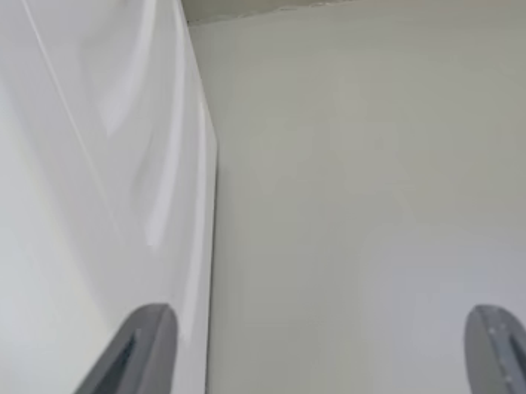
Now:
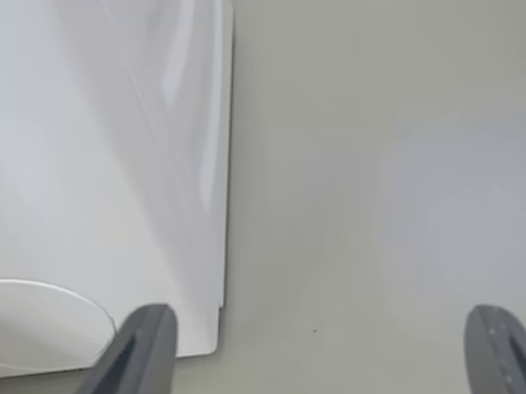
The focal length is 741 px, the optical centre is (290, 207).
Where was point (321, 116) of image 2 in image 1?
[299, 250]
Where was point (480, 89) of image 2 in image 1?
[449, 224]
